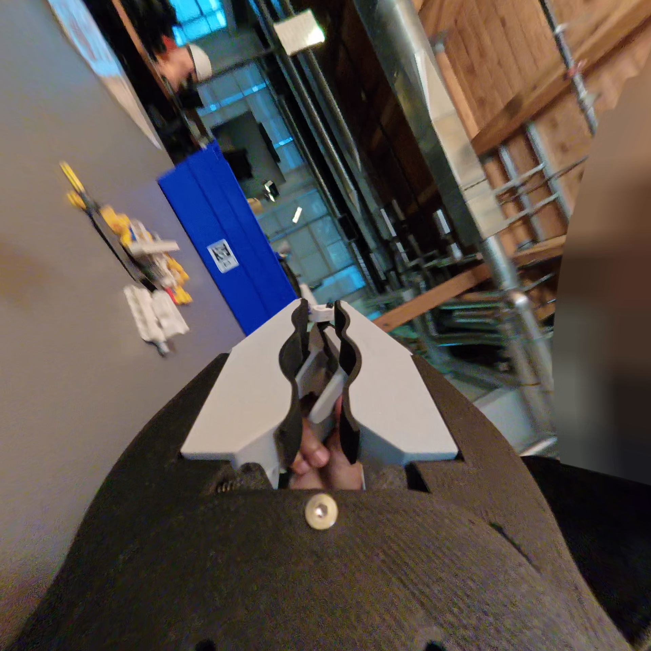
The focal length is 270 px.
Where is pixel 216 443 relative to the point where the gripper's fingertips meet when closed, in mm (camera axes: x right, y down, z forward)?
(-26, 43, -87)

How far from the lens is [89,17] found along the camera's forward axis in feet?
1.633

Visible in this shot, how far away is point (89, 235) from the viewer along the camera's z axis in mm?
172

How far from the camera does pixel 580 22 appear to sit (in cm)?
187.5

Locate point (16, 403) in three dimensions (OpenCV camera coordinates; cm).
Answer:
(-10.0, 2.5, 8.9)

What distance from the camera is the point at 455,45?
2.776 meters

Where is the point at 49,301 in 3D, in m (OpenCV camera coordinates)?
(-0.121, -0.011, 0.120)

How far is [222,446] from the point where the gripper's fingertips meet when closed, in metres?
0.101

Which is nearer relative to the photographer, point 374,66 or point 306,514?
point 306,514

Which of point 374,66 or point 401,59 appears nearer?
point 401,59

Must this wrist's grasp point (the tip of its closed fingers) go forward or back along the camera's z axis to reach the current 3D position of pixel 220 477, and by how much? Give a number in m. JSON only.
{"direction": "back", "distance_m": 0.093}

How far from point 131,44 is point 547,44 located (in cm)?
301.5

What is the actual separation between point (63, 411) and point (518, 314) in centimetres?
288.8

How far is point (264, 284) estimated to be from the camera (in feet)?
1.401

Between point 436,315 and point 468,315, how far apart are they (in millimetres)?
1204

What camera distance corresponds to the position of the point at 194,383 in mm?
83

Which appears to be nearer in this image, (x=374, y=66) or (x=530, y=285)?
(x=530, y=285)

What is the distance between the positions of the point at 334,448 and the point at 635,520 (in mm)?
225

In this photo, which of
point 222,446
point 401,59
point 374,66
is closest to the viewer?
point 222,446

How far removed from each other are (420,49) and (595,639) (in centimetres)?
337.3

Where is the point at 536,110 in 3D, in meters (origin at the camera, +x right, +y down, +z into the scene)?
(1.789, -1.823, 2.315)

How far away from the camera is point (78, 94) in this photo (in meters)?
0.270

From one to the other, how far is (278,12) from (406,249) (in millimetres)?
4327

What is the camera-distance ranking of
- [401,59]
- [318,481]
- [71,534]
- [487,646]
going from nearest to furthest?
[487,646] < [71,534] < [318,481] < [401,59]

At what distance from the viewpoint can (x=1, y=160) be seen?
5.26 inches

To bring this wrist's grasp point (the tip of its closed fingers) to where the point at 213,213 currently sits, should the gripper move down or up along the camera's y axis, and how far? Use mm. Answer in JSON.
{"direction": "up", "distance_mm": 151}

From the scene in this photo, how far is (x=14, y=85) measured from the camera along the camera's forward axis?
17.4 centimetres
